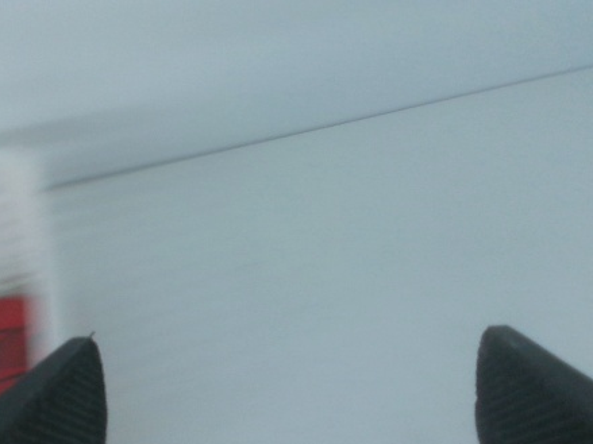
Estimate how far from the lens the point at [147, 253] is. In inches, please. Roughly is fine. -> About 19 inches.
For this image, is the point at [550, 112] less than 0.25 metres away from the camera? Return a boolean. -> False
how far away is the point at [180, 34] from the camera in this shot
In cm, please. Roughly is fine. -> About 43 centimetres.
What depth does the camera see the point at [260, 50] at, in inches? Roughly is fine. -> About 18 inches.
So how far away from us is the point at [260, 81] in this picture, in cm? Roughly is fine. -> About 49 centimetres.
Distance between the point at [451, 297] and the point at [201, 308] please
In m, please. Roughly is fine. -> About 0.19 metres.
